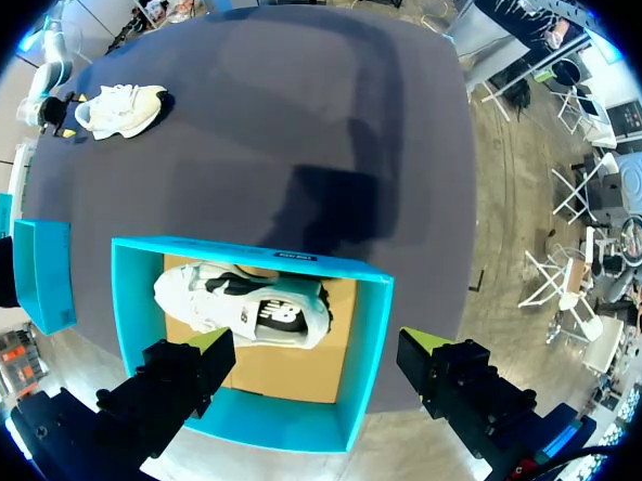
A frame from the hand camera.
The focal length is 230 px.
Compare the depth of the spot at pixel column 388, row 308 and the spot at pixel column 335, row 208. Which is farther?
The spot at pixel column 335, row 208
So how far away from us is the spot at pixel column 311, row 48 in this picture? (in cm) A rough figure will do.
Approx. 36 cm
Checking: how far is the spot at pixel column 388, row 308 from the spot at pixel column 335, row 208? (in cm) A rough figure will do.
Approx. 19 cm
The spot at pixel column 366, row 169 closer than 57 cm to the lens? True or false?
True
